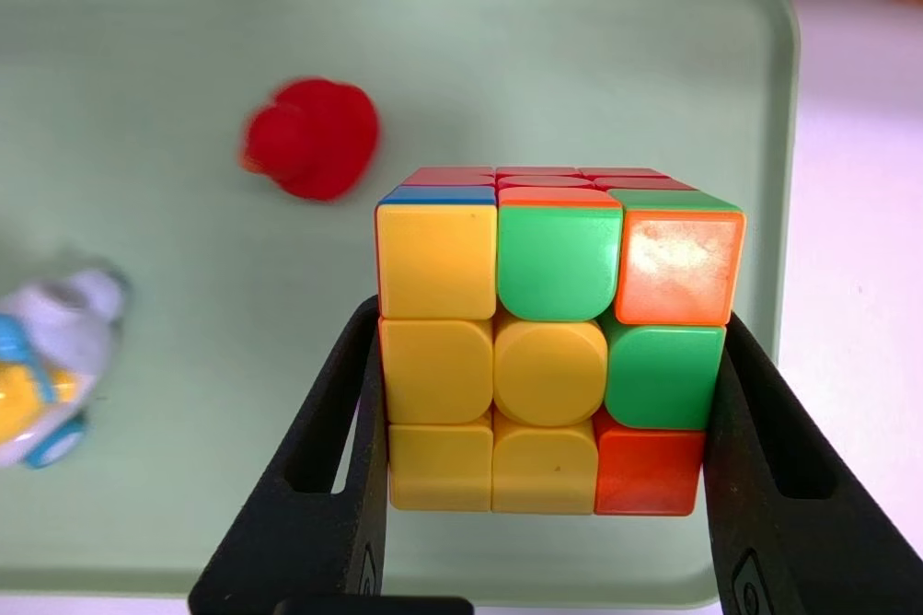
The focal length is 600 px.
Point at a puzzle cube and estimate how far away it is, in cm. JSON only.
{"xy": [549, 345], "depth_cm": 10.6}
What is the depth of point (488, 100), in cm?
24.5
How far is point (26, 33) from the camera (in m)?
0.244
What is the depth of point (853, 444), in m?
0.261
